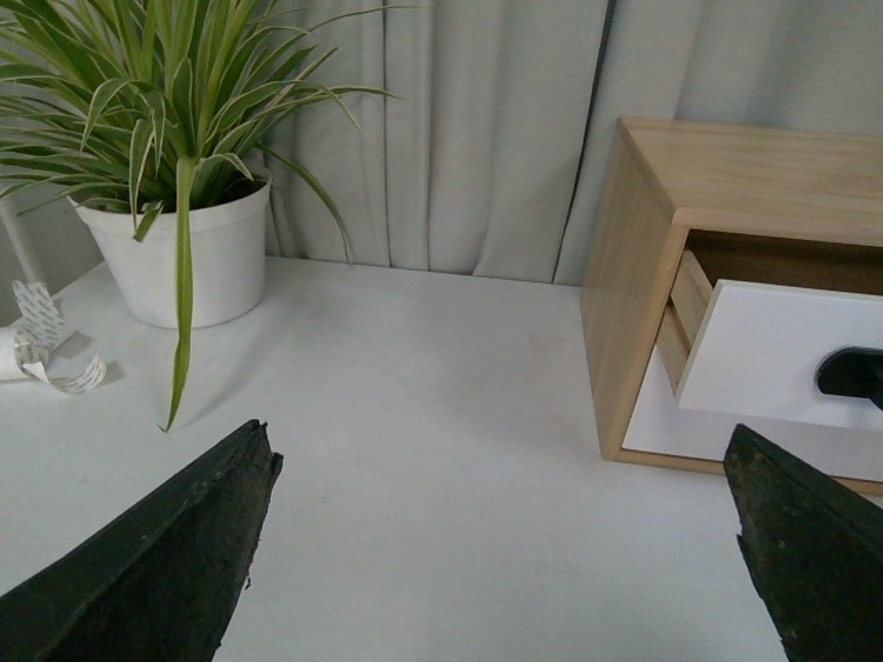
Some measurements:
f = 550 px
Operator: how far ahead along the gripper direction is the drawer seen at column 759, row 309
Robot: 0.160 metres
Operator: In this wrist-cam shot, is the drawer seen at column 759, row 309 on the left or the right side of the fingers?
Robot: Right
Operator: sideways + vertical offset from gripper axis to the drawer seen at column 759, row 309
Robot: 0.146 metres to the right; 0.055 metres down
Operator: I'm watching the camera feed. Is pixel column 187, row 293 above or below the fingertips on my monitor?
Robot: Above
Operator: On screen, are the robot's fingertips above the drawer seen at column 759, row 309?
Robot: No
